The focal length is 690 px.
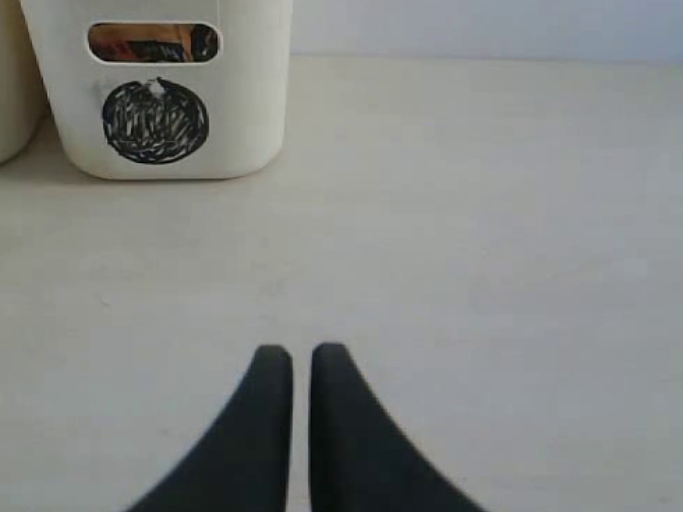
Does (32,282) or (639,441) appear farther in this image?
(32,282)

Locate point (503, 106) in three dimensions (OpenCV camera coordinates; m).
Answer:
(0.140, -0.129, 0.595)

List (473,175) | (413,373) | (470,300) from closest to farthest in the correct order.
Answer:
(413,373), (470,300), (473,175)

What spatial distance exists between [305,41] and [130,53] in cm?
27.1

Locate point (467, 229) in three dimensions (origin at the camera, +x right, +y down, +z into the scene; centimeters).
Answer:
(8.2, -1.8, 45.4)

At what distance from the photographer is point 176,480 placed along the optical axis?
76mm

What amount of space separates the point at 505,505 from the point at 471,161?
0.282 meters

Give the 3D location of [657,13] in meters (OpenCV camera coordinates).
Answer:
(0.292, -0.226, 0.643)

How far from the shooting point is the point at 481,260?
42.9cm

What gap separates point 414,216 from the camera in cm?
46.2

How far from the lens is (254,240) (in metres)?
0.433

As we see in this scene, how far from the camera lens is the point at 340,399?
0.096 metres

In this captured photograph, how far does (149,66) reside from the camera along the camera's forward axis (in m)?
0.407

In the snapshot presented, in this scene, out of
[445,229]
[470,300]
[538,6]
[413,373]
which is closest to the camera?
[413,373]

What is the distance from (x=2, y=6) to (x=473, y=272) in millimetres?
338

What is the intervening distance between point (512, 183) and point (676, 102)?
22.2 cm

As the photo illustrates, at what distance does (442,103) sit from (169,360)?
0.351 meters

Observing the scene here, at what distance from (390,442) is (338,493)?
0.50 inches

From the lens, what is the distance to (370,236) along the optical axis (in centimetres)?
44.2

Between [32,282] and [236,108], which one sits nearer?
[32,282]

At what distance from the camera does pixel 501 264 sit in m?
0.428

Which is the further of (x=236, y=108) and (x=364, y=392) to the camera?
(x=236, y=108)

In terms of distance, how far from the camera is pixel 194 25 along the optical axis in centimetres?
40.1
